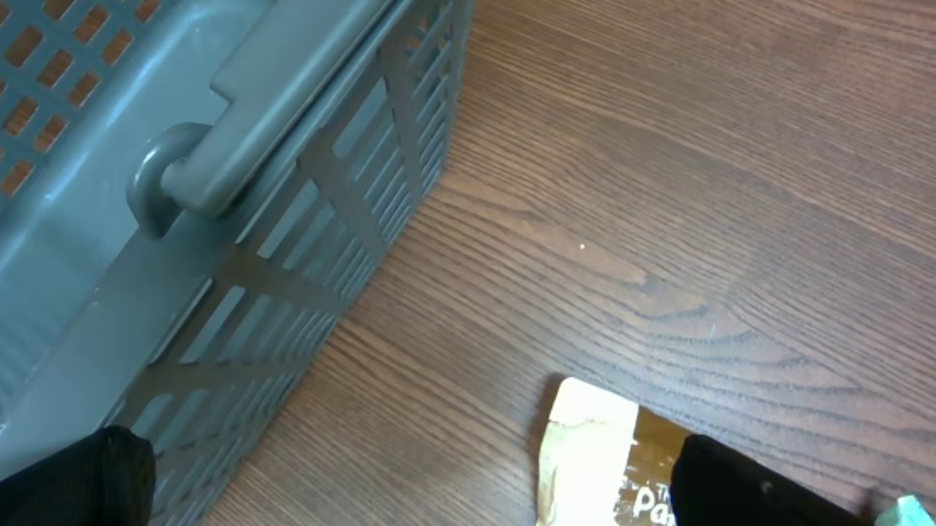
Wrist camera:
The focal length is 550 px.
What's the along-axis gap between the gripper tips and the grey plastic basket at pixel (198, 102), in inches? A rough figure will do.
About 13 inches.

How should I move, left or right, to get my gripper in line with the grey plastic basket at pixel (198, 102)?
Left.

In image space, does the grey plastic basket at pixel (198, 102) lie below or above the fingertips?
Above.

